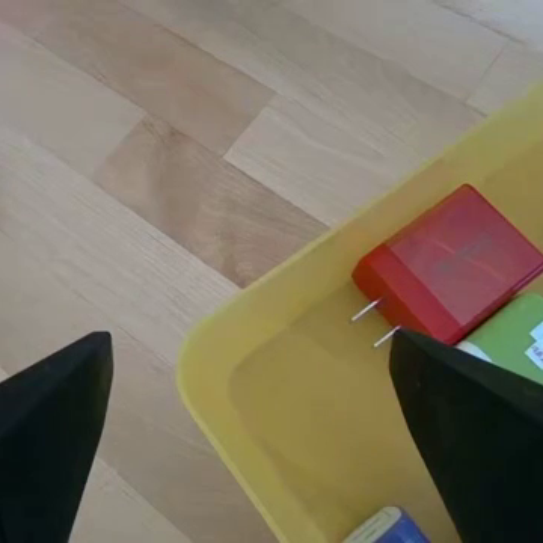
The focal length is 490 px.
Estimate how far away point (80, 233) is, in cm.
23.4
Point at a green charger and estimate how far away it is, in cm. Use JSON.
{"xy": [527, 340], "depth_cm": 17.0}
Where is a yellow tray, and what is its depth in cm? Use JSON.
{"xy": [282, 374], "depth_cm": 20.5}
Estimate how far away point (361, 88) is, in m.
0.247
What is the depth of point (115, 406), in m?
0.207
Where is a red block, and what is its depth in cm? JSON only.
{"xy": [453, 264], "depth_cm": 18.4}
